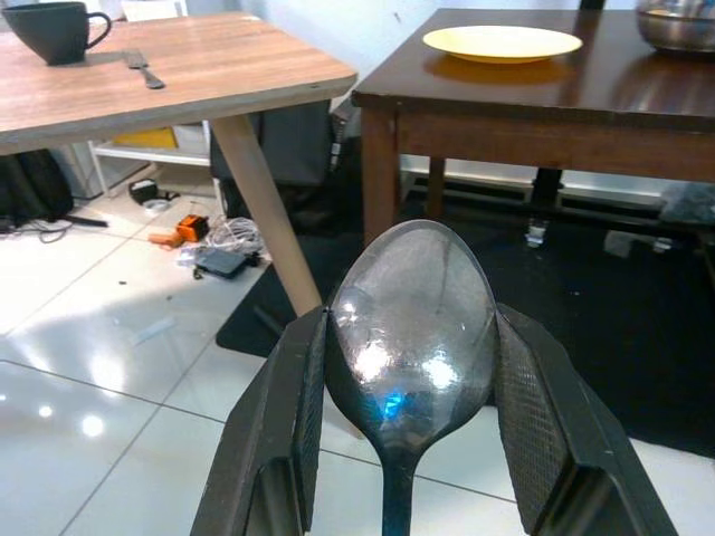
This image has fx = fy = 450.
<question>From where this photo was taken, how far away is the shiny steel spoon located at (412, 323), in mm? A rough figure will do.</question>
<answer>96</answer>
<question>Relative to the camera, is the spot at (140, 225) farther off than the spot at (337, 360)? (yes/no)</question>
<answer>Yes.</answer>
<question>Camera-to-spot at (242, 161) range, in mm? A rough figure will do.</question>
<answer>588</answer>
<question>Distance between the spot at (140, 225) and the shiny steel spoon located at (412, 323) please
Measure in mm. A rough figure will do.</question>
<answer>1686</answer>
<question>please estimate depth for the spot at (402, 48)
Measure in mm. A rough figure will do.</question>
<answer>663</answer>
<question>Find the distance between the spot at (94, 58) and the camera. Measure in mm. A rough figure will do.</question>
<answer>605</answer>
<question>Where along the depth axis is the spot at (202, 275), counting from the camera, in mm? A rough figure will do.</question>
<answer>1331</answer>
